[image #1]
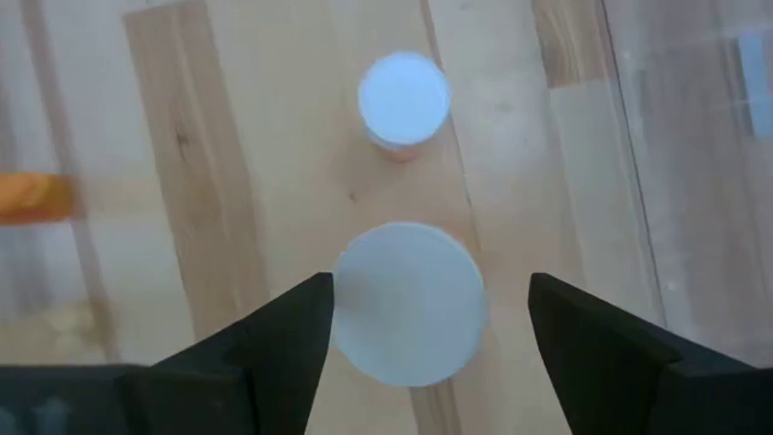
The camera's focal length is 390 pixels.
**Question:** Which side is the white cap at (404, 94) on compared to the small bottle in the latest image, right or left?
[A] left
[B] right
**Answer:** B

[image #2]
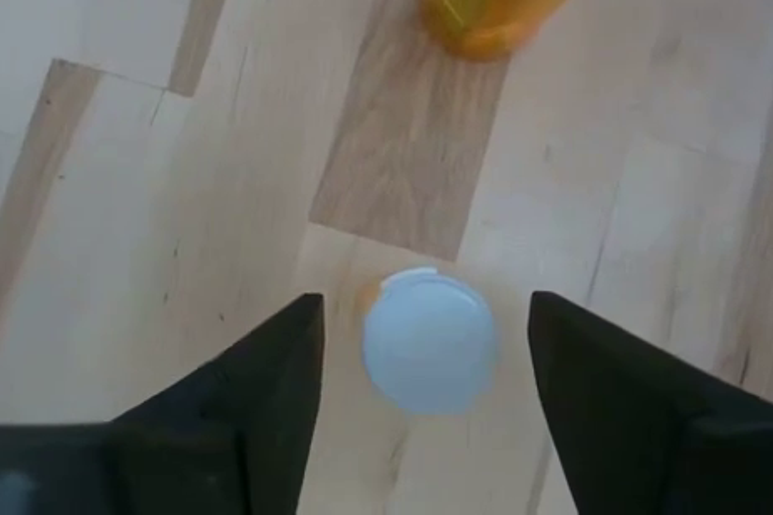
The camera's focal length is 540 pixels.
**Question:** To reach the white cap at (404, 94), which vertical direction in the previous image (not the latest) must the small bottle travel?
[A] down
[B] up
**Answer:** B

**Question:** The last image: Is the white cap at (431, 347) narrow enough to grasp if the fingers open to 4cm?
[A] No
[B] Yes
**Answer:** B

